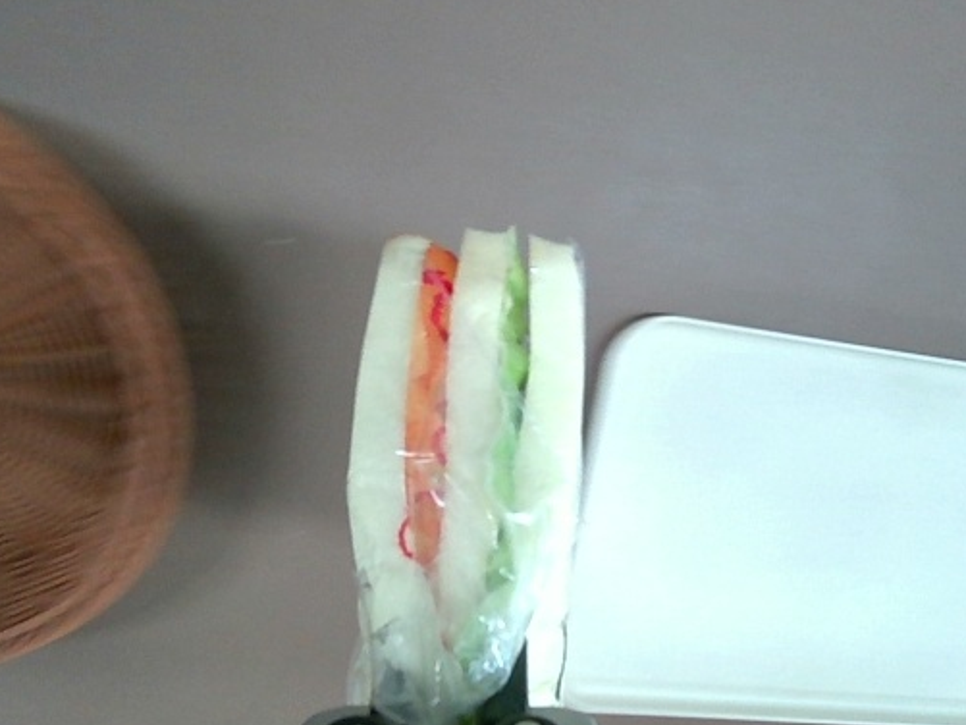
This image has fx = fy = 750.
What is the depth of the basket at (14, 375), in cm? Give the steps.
Physical size ~ 24.1 cm
Opposite edges: (45, 149), (45, 643)
Size in pixels = 643 - 149 = 494 px
Distance = focal length * physical size / size in pixels = 750 * 24.1 / 494 = 36.6 cm
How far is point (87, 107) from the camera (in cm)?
35.7
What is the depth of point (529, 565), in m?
0.13
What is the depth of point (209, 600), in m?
0.45
